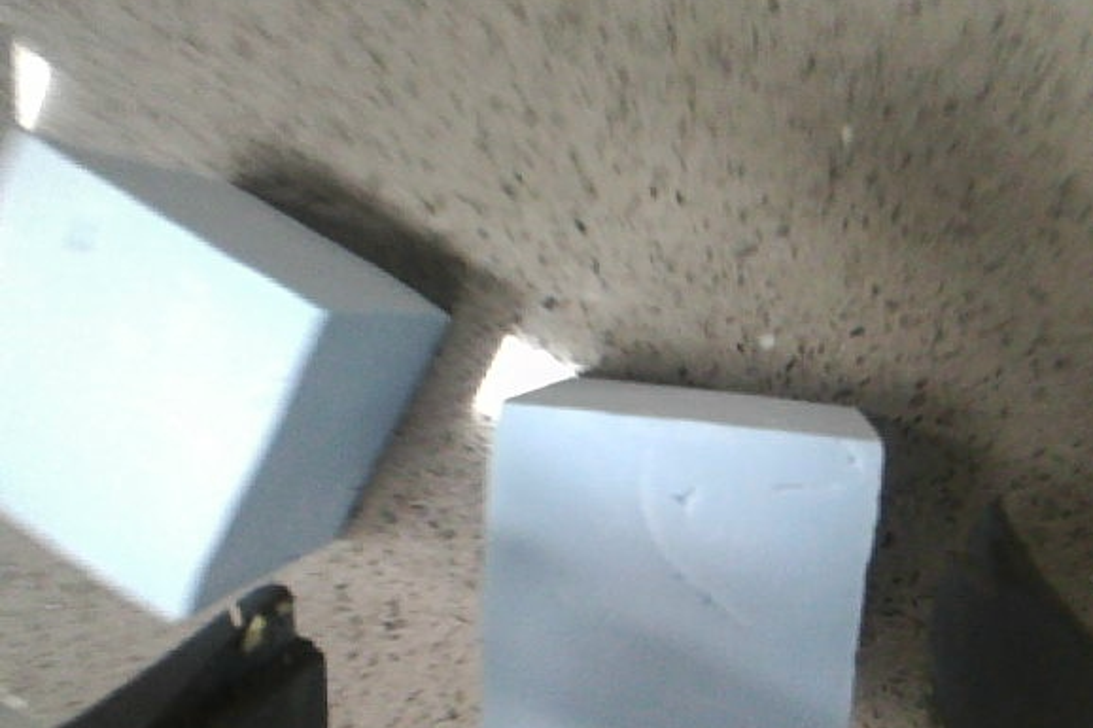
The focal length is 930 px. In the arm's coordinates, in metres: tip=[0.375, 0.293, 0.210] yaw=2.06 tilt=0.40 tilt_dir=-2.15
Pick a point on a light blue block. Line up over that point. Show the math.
Light blue block: at (683, 532)
Where the gripper would land: (656, 597)
Offset right in the image ~ 0.004 m
Offset up in the image ~ 0.010 m
Image right, in the arm's axes = (cos(yaw), sin(yaw)) = (cos(2.06), sin(2.06)) = (-0.470, 0.883)
Image up, in the arm's axes = (-sin(yaw), cos(yaw)) = (-0.883, -0.470)
Move = offset right * image right + offset up * image up = 0.004 * (-0.470, 0.883) + 0.010 * (-0.883, -0.470) = (-0.011, -0.001) m
Goal = tip + move = (0.375, 0.293) + (-0.011, -0.001) = (0.364, 0.292) m
Distance to move = sqrt((-0.011)**2 + (-0.001)**2) = 0.011 m
Lined up to begin with (within 0.02 m)? 0.011 < 0.02, so yes
